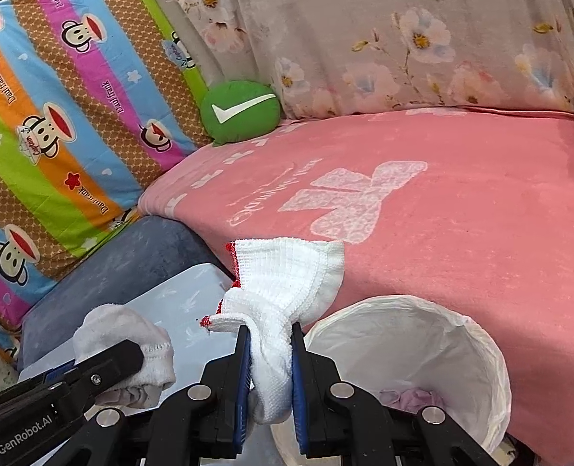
Would the point at 481,340 be more than 20 cm from the camera in this shot?
Yes.

How far is the point at 45,378 from me, looking through this camera? A rough figure will do.
About 12 cm.

The point at 128,222: less than 200 cm from camera?
Yes.

How much distance separates the camera from the point at 441,353? A rough figure will do.
About 32 cm.

What's the z-distance of the point at 469,192 from the camera? A rough figure will do.
About 42 cm.

the depth at the point at 316,387? A rough figure will do.
About 8 cm.

